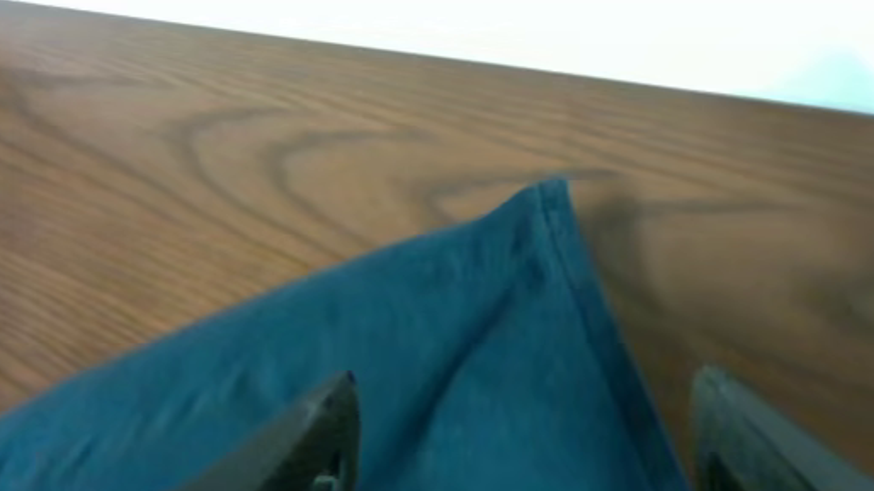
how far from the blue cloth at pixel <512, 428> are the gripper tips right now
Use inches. 5.5 inches
